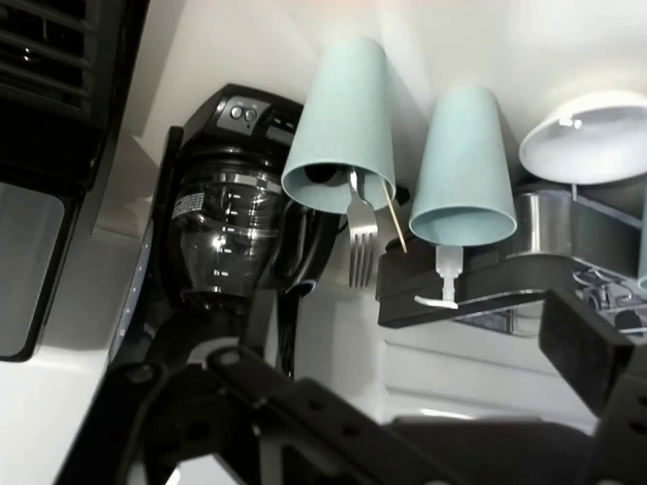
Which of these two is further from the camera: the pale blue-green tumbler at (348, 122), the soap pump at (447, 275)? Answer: The soap pump.
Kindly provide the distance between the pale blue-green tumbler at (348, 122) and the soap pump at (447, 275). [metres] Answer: About 0.213 m.
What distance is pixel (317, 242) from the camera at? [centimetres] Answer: About 46.4 cm.
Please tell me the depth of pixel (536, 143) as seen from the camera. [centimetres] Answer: About 46.1 cm.
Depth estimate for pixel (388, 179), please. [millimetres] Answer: About 350 mm.
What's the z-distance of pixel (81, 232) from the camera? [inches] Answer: About 23.4 in.
